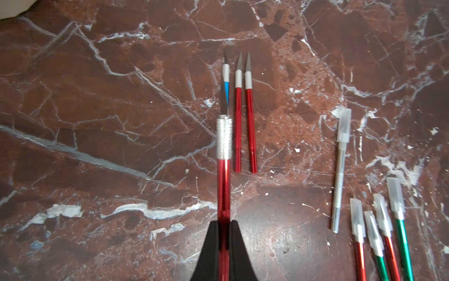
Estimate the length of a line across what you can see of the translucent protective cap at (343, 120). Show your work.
Actual size ~ 4.1 cm
Endpoints: (342, 141), (345, 108)
Size in the image = sqrt((345 - 342)**2 + (141 - 108)**2) = 33 px
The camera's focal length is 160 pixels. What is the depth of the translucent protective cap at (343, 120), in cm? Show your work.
Depth = focal length * actual size / size in the image = 160 * 4.1 / 33 = 19.9 cm
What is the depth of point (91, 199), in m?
0.164
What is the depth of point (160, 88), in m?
0.182
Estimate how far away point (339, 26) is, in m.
0.221
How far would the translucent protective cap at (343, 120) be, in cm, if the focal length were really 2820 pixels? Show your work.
Depth = focal length * actual size / size in the image = 2820 * 4.1 / 33 = 350.4 cm
